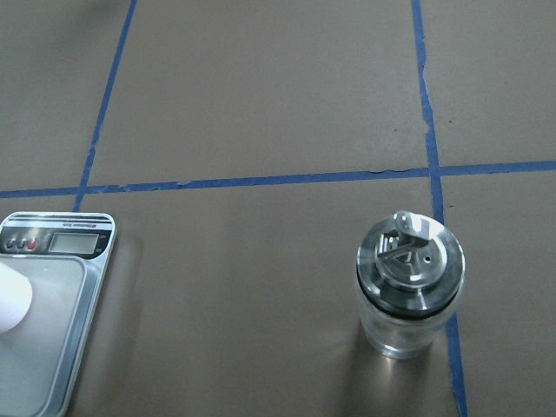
camera depth of point (210, 86) (inches) ... 20
camera depth of point (524, 48) (inches) ... 17
camera depth of point (480, 273) (inches) ... 14
camera depth of point (466, 325) (inches) ... 13
camera depth of point (33, 215) (inches) ... 18
camera depth of point (503, 351) (inches) ... 13
point (409, 183) depth (from camera) (inches) ... 16
